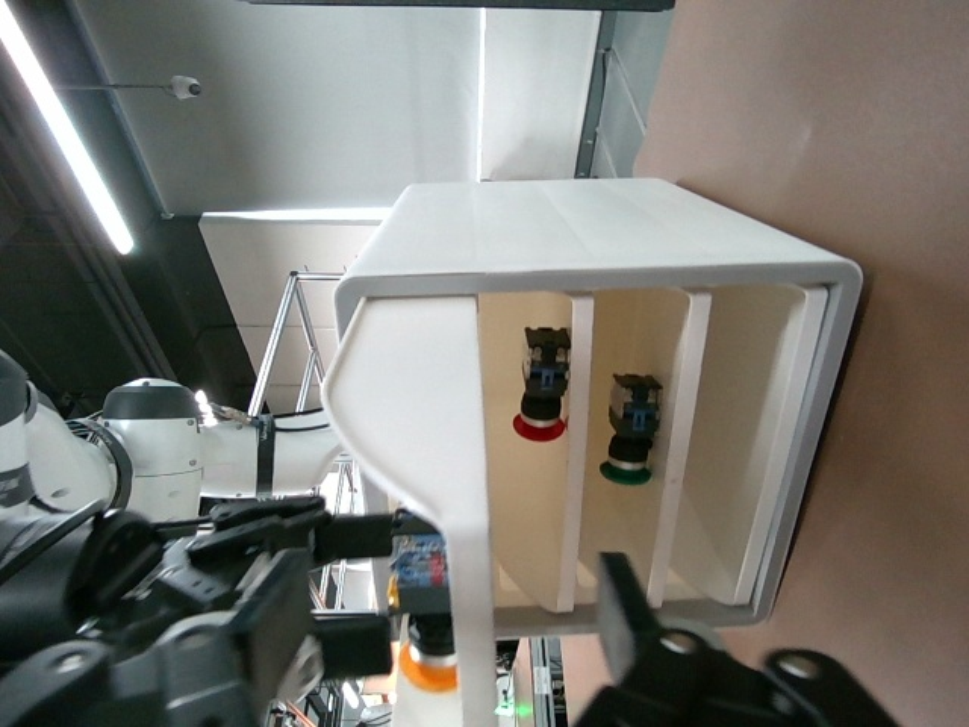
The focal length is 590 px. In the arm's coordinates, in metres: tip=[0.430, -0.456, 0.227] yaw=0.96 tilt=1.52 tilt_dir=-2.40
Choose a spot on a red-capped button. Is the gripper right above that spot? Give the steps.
Red-capped button: pixel (541, 397)
Spot straight below the gripper: (455, 591)
Offset right in the image ≈ -0.240 m, ignoring height (the point only appears right of the landing spot because of the viewpoint)
Offset up in the image ≈ 0.075 m
Image right, in the arm's axes = (cos(yaw), sin(yaw)) = (cos(0.96), sin(0.96)) = (0.574, 0.819)
Image up, in the arm's axes = (-sin(yaw), cos(yaw)) = (-0.819, 0.574)
Move = offset right · image right + offset up · image up = -0.240 · (0.574, 0.819) + 0.075 · (-0.819, 0.574) = (-0.199, -0.154) m
Goal = tip + move = (0.430, -0.456) + (-0.199, -0.154) = (0.231, -0.610) m
Length of the move = √((-0.199)² + (-0.154)²) = 0.252 m
Lined up (within 0.02 m)? 0.252 ≥ 0.02, so no
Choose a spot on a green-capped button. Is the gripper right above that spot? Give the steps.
Green-capped button: pixel (630, 441)
Spot straight below the gripper: (455, 591)
Offset right in the image ≈ -0.260 m, ignoring height (the point only appears right of the landing spot because of the viewpoint)
Offset up in the image ≈ 0.043 m
Image right, in the arm's axes = (cos(yaw), sin(yaw)) = (cos(0.96), sin(0.96)) = (0.574, 0.819)
Image up, in the arm's axes = (-sin(yaw), cos(yaw)) = (-0.819, 0.574)
Move = offset right · image right + offset up · image up = -0.260 · (0.574, 0.819) + 0.043 · (-0.819, 0.574) = (-0.184, -0.188) m
Goal = tip + move = (0.430, -0.456) + (-0.184, -0.188) = (0.246, -0.644) m
Length of the move = √((-0.184)² + (-0.188)²) = 0.263 m
Lined up (within 0.02 m)? 0.263 ≥ 0.02, so no
